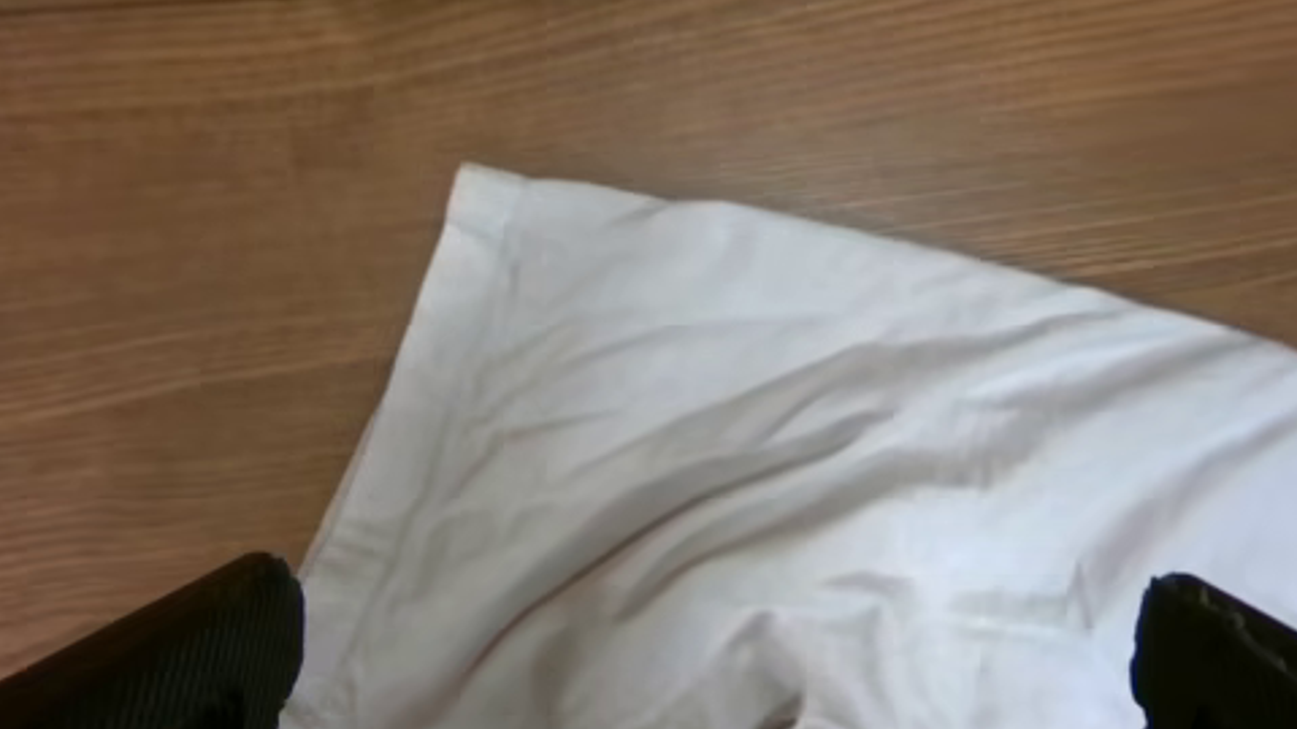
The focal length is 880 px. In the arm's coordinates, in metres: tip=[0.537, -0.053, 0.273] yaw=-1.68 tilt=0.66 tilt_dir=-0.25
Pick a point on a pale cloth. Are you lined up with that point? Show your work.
Pale cloth: at (794, 467)
Spot straight below the gripper: (646, 509)
Gap right in the picture ~ 0.061 m
Gap up in the picture ~ 0.018 m
Picture right, in the arm's axes = (cos(yaw), sin(yaw)) = (cos(-1.68), sin(-1.68)) = (-0.109, -0.994)
Picture up, in the arm's axes = (-sin(yaw), cos(yaw)) = (0.994, -0.109)
Move = gap right * picture right + gap up * picture up = 0.061 * (-0.109, -0.994) + 0.018 * (0.994, -0.109) = (0.011, -0.063) m
Target = tip + move = (0.537, -0.053) + (0.011, -0.063) = (0.548, -0.116) m
Distance to move = sqrt(0.011**2 + (-0.063)**2) = 0.064 m
Lined up (within 0.02 m)? 0.064 >= 0.02, so no
